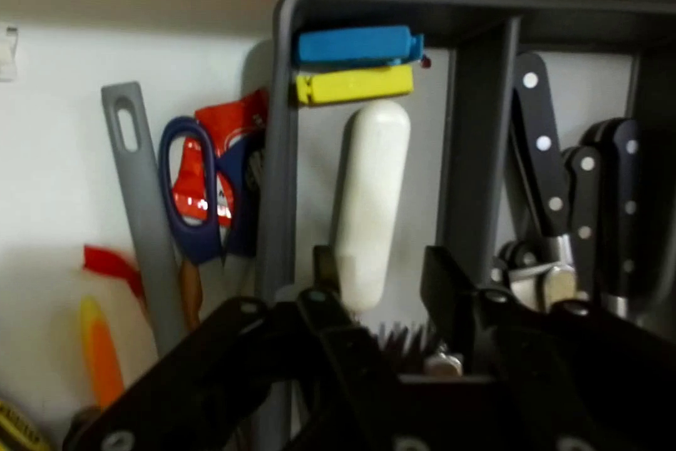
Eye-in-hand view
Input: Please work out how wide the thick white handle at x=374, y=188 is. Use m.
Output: ~0.029 m.
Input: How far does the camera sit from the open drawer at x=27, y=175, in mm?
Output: ~248 mm.
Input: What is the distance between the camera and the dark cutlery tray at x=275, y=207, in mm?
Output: ~216 mm.
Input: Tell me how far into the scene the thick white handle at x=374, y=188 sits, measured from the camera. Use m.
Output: ~0.240 m.
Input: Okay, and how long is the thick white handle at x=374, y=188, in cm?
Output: ~11.3 cm.
